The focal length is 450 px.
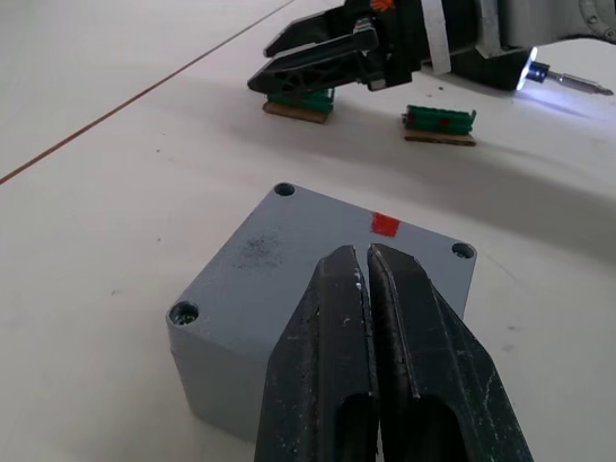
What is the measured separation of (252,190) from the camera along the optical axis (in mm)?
243

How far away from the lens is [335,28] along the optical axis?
0.876 feet

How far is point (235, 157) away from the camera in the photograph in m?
0.263

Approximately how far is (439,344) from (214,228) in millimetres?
169

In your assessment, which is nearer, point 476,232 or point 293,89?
point 476,232

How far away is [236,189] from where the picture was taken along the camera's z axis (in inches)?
9.54

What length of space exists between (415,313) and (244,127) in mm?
239

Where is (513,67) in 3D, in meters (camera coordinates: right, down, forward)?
(0.171, -0.136, 0.358)

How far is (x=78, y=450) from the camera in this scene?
0.143m

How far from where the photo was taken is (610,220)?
0.850ft

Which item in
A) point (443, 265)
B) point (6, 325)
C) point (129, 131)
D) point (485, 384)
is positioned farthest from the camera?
point (129, 131)

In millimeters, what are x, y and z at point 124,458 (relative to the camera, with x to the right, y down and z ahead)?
(-58, 72, 143)

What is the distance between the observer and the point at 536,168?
0.292m

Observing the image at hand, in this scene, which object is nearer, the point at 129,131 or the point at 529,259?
the point at 529,259

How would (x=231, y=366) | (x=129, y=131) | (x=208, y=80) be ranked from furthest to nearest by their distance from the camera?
(x=208, y=80)
(x=129, y=131)
(x=231, y=366)

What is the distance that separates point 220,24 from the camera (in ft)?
1.331

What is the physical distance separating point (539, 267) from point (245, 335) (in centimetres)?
17.2

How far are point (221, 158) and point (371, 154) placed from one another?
93mm

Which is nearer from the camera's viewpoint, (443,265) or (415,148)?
(443,265)

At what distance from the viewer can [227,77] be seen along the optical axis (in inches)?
13.13

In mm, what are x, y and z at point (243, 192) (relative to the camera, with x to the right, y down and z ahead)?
(-35, -21, 241)

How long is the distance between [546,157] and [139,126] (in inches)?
10.79
